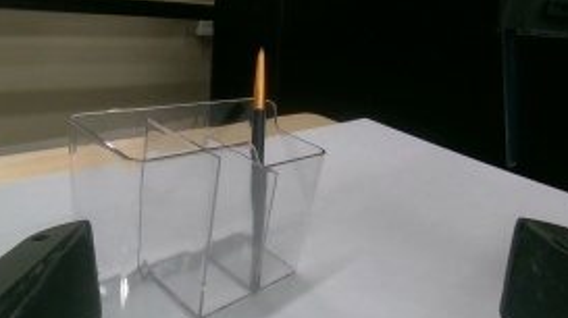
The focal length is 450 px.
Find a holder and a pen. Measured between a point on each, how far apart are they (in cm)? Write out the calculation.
Holder: pixel (196, 213), depth ≈ 20.1 cm
Pen: pixel (508, 48), depth ≈ 25.8 cm
Difference across the image ≈ 19.6 cm
Depth difference = 25.8 - 20.1 = 5.7 cm
Distance = sqrt(difference across the image^2 + depth difference^2) = sqrt(19.6^2 + 5.7^2) = 20.4 cm
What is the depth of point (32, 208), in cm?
31.6
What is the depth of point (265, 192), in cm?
23.1
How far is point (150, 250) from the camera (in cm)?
19.1
